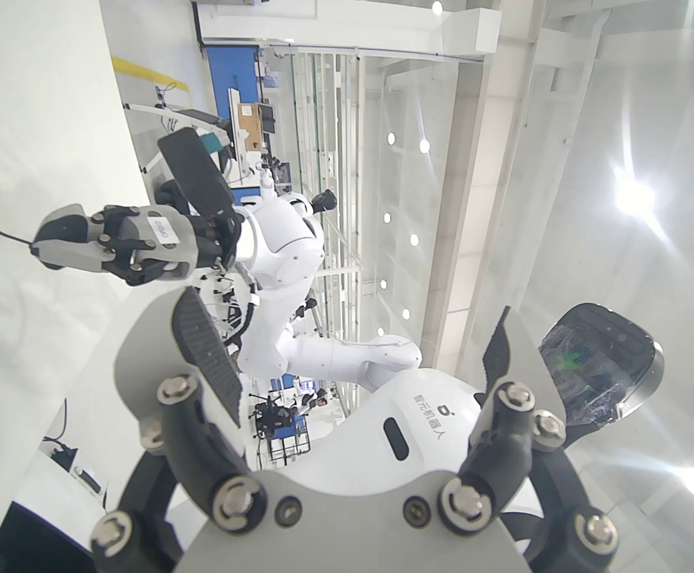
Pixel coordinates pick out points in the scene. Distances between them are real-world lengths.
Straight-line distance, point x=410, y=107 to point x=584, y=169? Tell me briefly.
approx 325 cm
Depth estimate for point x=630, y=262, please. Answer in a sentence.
Its depth is about 309 cm.
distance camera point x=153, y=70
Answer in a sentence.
I'd estimate 287 cm.
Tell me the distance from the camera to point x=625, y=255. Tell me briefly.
Somewhere near 314 cm.
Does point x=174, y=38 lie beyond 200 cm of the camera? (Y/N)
Y
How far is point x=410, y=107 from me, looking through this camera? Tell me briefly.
555 cm from the camera.
